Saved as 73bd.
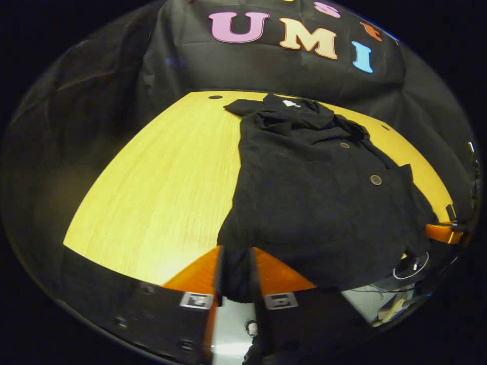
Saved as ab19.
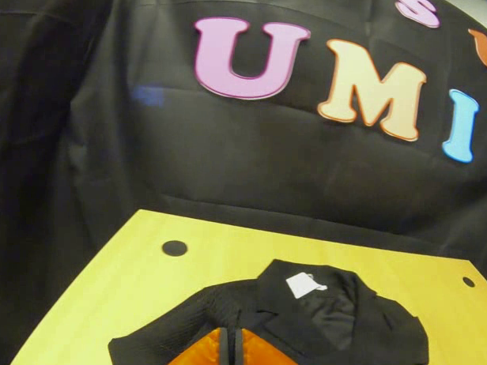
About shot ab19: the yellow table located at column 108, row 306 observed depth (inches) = 10.9
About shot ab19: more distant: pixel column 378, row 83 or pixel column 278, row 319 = pixel column 378, row 83
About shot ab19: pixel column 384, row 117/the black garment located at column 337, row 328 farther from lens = pixel column 384, row 117
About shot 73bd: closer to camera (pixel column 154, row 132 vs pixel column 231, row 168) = pixel column 231, row 168
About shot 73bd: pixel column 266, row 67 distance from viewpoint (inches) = 25.4
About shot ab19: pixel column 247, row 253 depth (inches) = 18.8
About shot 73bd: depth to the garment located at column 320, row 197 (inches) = 7.2
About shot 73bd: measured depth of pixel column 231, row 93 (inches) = 22.7
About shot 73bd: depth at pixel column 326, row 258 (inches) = 5.0
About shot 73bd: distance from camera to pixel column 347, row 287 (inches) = 3.9
